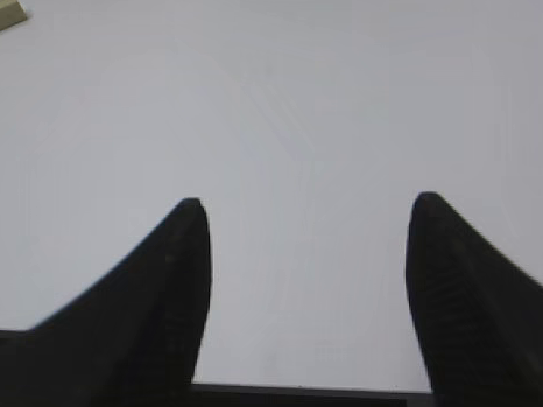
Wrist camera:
Along the gripper's pointing direction, how far is the fingertip plane from the tan eraser? Measure in m. Format: JSON

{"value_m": 0.374}

What side-to-side motion aligns the claw with the tan eraser? Measure in m. Format: JSON Positive means right.

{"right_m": -0.244}

